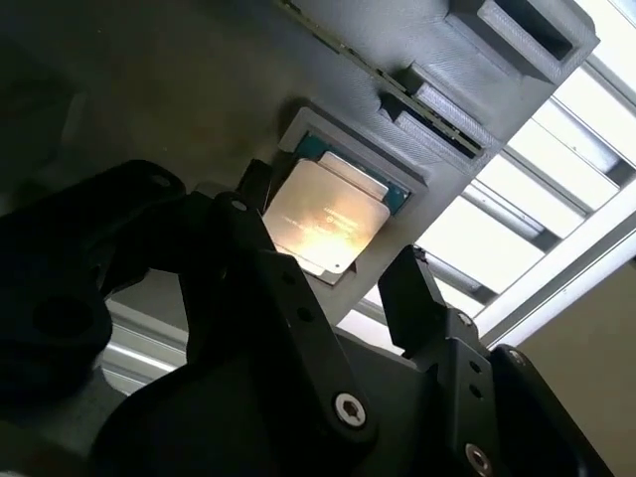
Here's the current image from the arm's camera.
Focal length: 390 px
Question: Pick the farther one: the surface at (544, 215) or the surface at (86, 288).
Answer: the surface at (544, 215)

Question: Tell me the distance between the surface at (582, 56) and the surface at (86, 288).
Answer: 0.141 meters

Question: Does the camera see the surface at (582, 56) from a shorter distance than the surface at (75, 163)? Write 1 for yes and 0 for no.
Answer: 1

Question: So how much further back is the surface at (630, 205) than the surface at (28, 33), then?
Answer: 0.044 meters

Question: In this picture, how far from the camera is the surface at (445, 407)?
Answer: 0.077 meters

